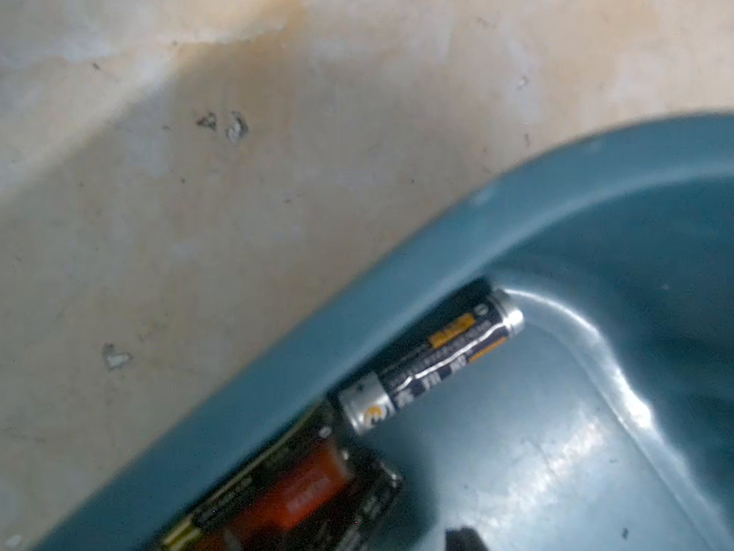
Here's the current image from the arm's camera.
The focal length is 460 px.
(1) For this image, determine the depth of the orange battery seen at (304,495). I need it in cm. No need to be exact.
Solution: around 10 cm
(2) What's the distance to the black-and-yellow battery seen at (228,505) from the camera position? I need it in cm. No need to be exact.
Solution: around 10 cm
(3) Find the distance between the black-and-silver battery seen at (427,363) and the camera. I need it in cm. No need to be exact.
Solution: around 10 cm
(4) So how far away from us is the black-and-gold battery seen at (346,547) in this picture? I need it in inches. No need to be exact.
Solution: around 4 in
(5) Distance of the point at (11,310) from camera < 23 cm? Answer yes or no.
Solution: yes
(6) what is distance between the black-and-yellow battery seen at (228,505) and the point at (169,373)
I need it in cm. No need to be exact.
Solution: around 3 cm
